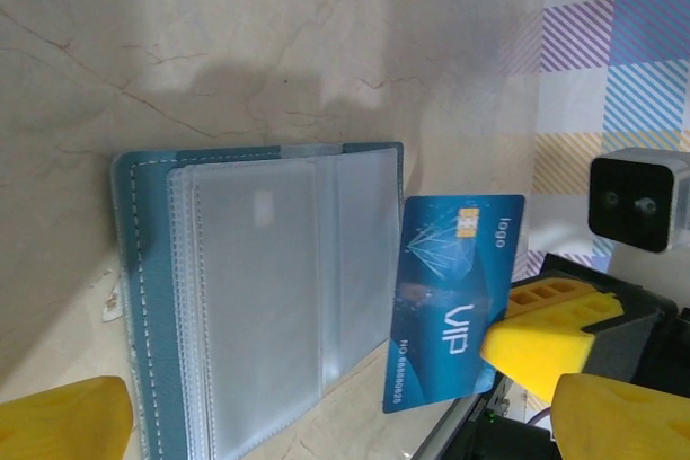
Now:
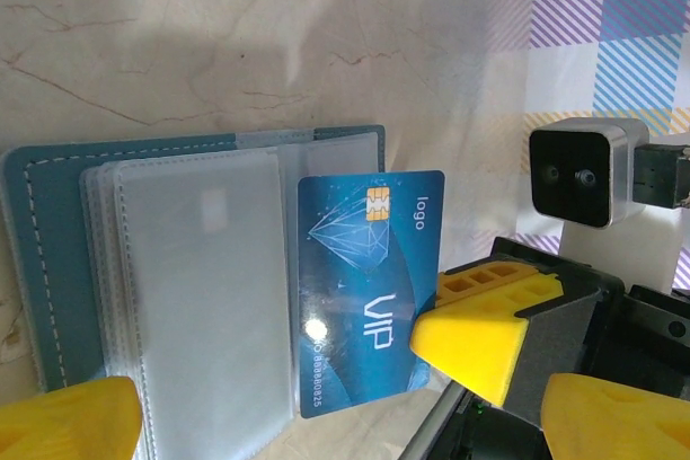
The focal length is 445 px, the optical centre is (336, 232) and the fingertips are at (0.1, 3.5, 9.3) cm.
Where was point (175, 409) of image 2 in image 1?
[229, 374]
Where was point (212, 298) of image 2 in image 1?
[260, 282]
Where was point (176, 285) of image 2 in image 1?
[233, 269]
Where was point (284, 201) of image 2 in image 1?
[318, 203]
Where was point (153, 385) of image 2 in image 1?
[214, 349]
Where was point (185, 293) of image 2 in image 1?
[240, 276]
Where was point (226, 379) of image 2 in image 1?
[268, 353]
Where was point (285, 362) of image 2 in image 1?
[316, 345]
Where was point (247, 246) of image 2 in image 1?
[288, 240]
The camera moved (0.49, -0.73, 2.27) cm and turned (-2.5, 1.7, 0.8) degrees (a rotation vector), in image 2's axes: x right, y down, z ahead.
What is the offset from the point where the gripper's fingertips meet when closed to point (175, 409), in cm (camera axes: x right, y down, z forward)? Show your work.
Same point in image 1: (229, 374)
Lens distortion: small
Corrected for the turn = (229, 374) rotated by (2.5, -1.7, -0.8) degrees = (218, 355)
Parallax in y = 355 - 409 = -54 px
Pixels from centre = 355 - 232 = 123 px
Depth = (focal length · move down - pixels from centre · move ahead) / parallax = (445 · (-0.73) - 123 · 2.27) / (-54) = (-324.85 - 279.21) / (-54) = -604.06 / (-54) = 11.2 cm
Right of the camera = (x - centre x) · depth / focal length = (175 - 336) · 11.2 / 445 = -4.1 cm
Down from the camera = (y - centre y) · depth / focal length = (409 - 232) · 11.2 / 445 = 4.5 cm
From the fingertips = (right, down, depth) - fingertips = (-4.1, 4.5, 11.2) - (0.1, 3.5, 9.3) = (-4.2, 1.0, 1.9) cm
Between the fingers? maybe
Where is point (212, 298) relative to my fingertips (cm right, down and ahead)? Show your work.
Same point in image 1: (260, 282)
Lens distortion: small
Corrected for the turn = (260, 282) rotated by (2.5, -1.7, -0.8) degrees = (247, 264)
Parallax in x = 247 - 212 = 35 px
Pixels from centre = 247 - 336 = -89 px
Depth = (focal length · move right - pixels from centre · move ahead) / parallax = (445 · 0.49 - (-89) · 2.27) / 35 = (218.05 - (-202.03)) / 35 = 420.08 / 35 = 12.0 cm
Right of the camera = (x - centre x) · depth / focal length = (212 - 336) · 12.0 / 445 = -3.3 cm
Down from the camera = (y - centre y) · depth / focal length = (298 - 232) · 12.0 / 445 = 1.8 cm
From the fingertips = (right, down, depth) - fingertips = (-3.3, 1.8, 12.0) - (0.1, 3.5, 9.3) = (-3.4, -1.7, 2.7) cm
Between the fingers? no
